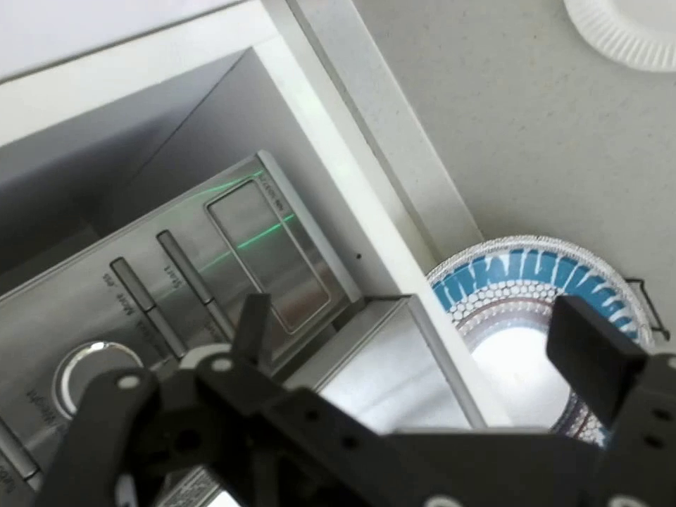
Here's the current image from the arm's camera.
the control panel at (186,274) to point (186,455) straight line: 10.6cm
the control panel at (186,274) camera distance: 20.9cm
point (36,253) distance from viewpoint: 44.6cm
